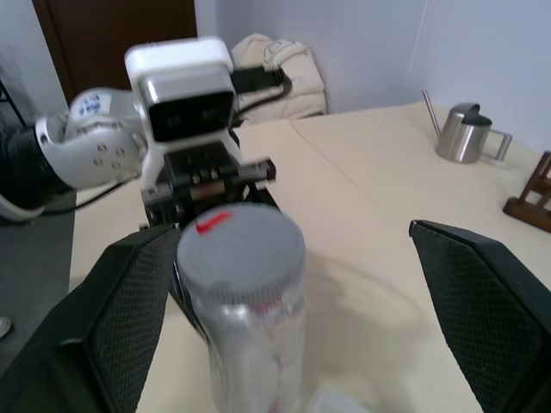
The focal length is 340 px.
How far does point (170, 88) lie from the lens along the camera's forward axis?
0.486 feet

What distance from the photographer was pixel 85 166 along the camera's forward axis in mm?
239

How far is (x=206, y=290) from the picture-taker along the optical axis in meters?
0.120

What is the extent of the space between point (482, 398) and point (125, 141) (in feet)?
0.777

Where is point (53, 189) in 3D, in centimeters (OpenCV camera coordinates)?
(-15.7, -1.1, 24.7)

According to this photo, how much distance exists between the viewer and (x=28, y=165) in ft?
0.748

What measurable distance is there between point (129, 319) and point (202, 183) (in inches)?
4.67

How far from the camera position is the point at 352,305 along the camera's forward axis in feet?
1.126

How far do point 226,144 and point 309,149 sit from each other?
42.5 centimetres

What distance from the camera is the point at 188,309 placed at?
0.479ft

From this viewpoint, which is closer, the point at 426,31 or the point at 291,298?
the point at 291,298

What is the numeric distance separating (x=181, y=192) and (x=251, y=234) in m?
0.060

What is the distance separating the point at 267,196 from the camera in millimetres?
206

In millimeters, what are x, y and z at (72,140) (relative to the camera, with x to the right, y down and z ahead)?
(-132, -43, 228)

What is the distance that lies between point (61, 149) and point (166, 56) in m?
0.125

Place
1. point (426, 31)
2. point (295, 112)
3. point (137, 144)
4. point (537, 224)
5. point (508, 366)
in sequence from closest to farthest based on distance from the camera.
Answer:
point (508, 366) → point (137, 144) → point (537, 224) → point (426, 31) → point (295, 112)

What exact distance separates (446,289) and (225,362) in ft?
0.321

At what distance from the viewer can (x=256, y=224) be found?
0.471 ft

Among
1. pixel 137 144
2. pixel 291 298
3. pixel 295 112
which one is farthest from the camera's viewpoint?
pixel 295 112

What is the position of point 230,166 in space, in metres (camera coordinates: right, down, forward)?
(-0.021, -0.021, 0.188)

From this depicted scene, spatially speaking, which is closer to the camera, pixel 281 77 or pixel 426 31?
pixel 281 77

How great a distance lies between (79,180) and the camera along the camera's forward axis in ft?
0.805
